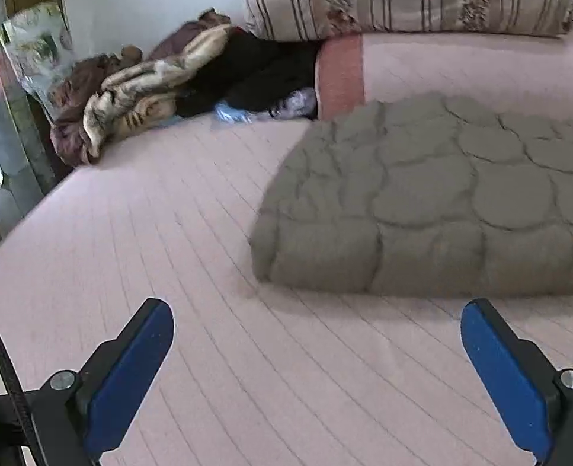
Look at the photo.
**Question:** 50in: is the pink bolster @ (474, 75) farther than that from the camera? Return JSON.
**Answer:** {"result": false}

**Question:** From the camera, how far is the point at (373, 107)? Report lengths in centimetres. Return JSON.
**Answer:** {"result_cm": 48.9}

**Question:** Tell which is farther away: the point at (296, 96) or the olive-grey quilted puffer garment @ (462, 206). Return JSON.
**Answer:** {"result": "point at (296, 96)"}

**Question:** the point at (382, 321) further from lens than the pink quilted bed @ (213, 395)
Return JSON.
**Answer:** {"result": true}

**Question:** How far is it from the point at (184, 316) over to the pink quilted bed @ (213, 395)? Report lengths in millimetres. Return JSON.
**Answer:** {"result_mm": 104}

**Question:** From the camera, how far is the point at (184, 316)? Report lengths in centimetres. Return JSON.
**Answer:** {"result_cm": 36.8}

